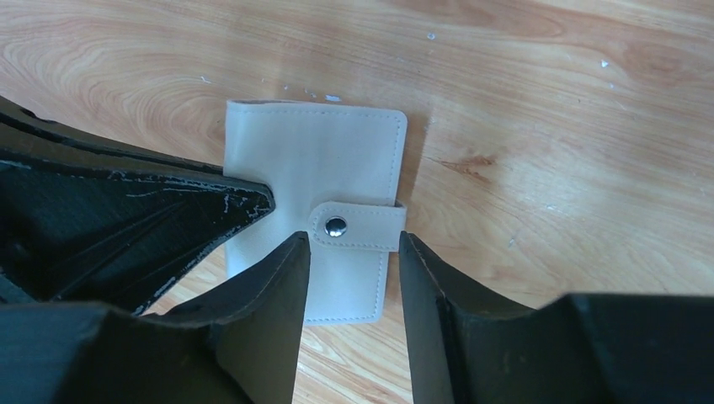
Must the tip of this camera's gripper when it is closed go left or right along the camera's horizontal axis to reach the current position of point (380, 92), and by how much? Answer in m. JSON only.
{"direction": "right", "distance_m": 0.019}

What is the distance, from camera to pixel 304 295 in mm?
137

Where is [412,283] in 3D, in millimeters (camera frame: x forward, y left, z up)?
(111, -18, -26)

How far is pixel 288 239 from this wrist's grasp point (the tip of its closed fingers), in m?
0.023

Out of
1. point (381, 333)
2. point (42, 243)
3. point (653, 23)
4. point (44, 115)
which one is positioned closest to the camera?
point (42, 243)

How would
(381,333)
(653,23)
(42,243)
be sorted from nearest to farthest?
(42,243) → (653,23) → (381,333)

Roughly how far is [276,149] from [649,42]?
0.483 ft

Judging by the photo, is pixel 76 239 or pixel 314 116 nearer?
pixel 76 239

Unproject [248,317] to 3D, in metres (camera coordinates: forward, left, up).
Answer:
(0.069, 0.020, -0.023)

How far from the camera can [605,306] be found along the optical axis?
33mm

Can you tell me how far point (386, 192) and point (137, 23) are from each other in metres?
0.182

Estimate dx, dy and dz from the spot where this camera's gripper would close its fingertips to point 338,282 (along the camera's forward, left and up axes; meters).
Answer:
(0.019, 0.001, -0.020)

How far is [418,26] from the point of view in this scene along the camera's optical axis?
0.525 feet

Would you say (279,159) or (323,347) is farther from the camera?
(323,347)

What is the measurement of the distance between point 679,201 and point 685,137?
0.025m

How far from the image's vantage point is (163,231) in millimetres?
130

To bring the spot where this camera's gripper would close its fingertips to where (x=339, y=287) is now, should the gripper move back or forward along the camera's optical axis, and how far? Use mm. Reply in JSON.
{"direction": "forward", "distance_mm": 20}

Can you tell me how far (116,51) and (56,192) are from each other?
0.524 ft

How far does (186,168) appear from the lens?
0.134 meters

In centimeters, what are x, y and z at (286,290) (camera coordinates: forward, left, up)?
(10.4, 1.9, -2.6)

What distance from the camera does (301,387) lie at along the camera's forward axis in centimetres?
22.1

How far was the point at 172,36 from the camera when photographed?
0.206 meters

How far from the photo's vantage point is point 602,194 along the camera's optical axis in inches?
5.84

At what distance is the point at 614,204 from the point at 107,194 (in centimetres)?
18.9

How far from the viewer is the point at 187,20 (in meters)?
0.200

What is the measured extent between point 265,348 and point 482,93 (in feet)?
0.439

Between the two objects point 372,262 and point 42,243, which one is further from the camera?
point 372,262
